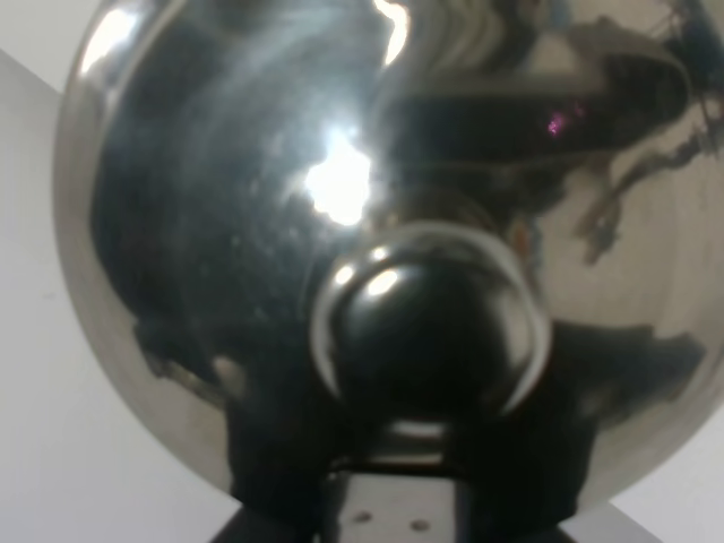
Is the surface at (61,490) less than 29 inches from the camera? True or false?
True
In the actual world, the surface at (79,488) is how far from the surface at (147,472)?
Approximately 1.2 inches
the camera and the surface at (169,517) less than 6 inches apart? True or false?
False
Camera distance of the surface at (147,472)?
Approximately 13.0 inches
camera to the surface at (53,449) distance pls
Approximately 12.8 inches
